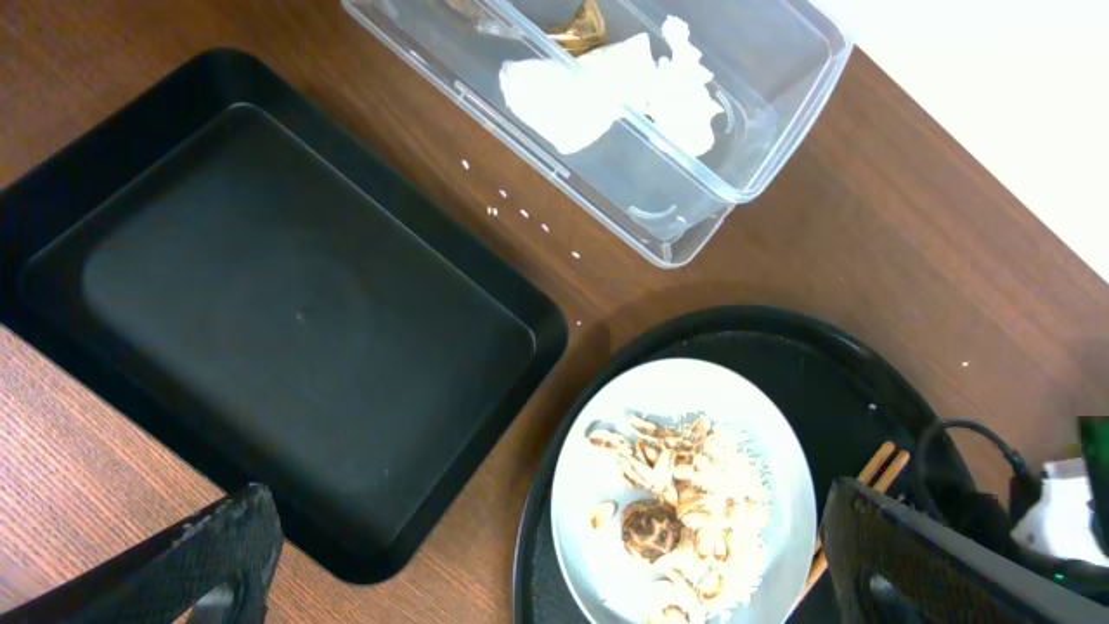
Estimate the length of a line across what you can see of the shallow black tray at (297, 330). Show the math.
True size ≈ 27.5 cm
Edge pixels: (70, 145), (483, 458)
Apparent size = √((483 − 70)² + (458 − 145)²) = 518 px
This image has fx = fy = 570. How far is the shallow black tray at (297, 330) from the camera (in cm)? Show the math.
Depth = focal length × true size / apparent size = 570 × 27.5 / 518 = 30.3 cm
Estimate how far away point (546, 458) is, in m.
0.335
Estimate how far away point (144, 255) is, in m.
0.318
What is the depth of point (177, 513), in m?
0.292
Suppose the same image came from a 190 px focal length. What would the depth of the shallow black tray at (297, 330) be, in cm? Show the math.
Depth = focal length × true size / apparent size = 190 × 27.5 / 518 = 10.1 cm
